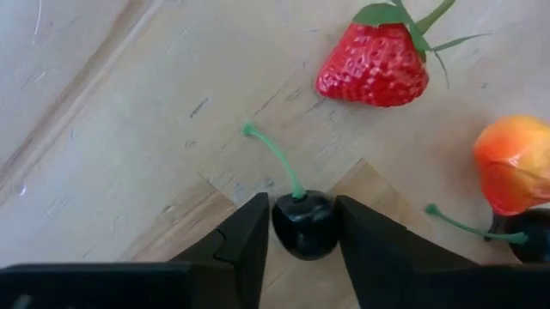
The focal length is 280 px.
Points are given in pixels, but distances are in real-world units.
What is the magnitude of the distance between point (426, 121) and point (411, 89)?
32 mm

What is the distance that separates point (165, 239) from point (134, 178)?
1.07 inches

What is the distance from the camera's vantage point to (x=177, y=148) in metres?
0.11

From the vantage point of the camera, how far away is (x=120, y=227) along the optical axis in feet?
0.36

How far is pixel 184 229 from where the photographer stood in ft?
0.36

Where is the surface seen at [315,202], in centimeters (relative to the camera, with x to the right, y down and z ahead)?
(1.3, 1.6, 9.5)

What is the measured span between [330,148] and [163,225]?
2.85 inches

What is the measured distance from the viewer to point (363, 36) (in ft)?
0.26

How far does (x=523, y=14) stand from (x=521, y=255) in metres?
0.09

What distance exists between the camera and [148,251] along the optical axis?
0.11m

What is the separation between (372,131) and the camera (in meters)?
0.11

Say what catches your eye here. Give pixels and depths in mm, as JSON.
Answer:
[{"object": "black cherry", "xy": [302, 225], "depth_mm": 91}, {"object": "strawberry", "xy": [376, 66], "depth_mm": 78}]

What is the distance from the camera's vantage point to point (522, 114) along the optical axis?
0.351 feet

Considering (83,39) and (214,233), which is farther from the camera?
(83,39)

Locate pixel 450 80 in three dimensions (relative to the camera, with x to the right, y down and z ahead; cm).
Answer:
(6.6, -2.9, 10.5)

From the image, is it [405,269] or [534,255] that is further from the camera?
[534,255]

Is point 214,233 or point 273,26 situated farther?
point 273,26

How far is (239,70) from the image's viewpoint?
0.338 feet
